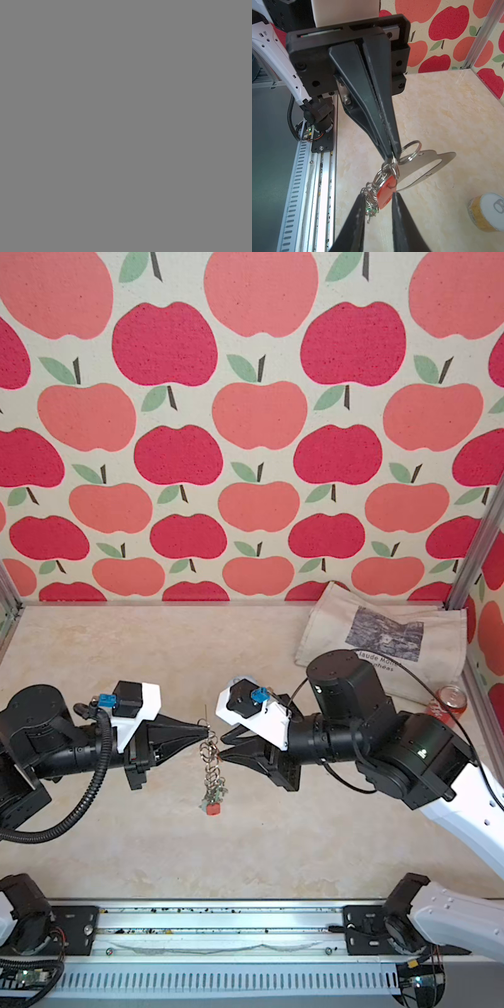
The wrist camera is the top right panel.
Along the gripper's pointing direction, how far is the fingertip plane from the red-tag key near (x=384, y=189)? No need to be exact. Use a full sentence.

To be level with the red-tag key near (x=384, y=189), the gripper must still advance 0.01 m.

